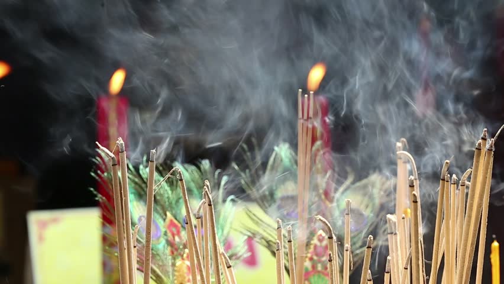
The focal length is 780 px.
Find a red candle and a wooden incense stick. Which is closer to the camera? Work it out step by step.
Red candle: pixel (112, 122), depth ≈ 80.6 cm
Wooden incense stick: pixel (461, 211), depth ≈ 54.0 cm
Compare the depths: 54.0 < 80.6
Closer to the camera: wooden incense stick
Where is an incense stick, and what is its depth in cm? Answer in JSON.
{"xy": [200, 223], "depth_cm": 55.5}
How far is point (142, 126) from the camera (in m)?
0.822
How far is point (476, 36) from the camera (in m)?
0.951
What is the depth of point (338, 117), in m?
0.903
